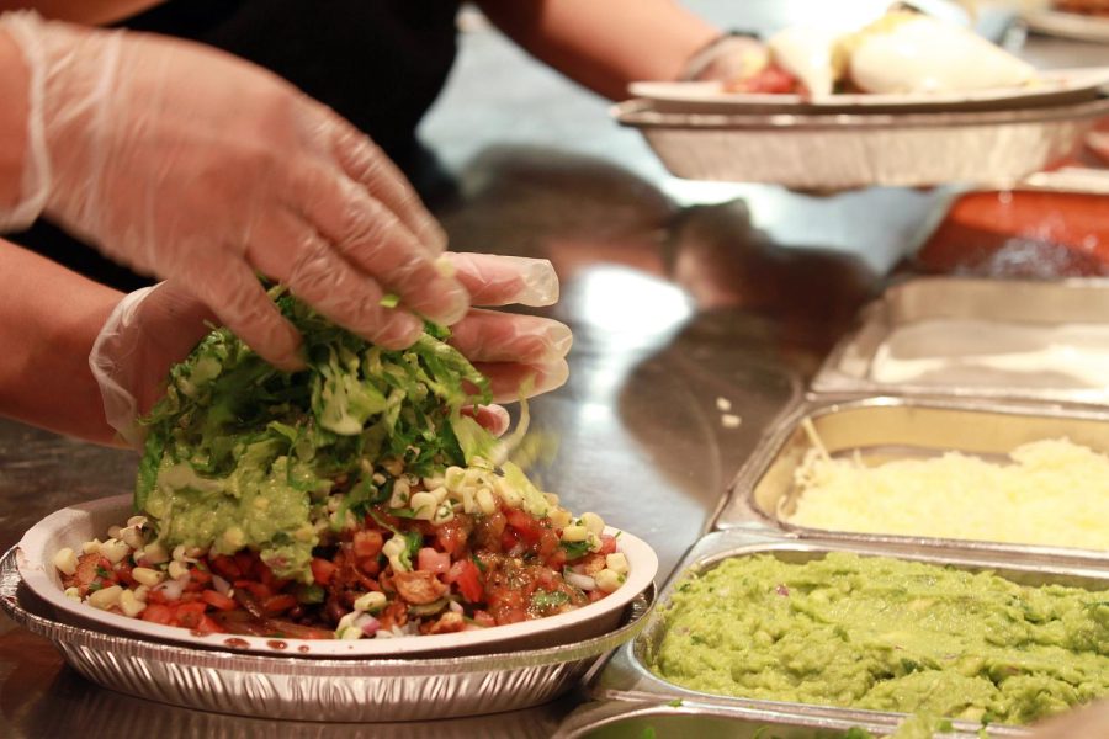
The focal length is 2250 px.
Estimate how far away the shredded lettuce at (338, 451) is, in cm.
80.9
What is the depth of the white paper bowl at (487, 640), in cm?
78.8
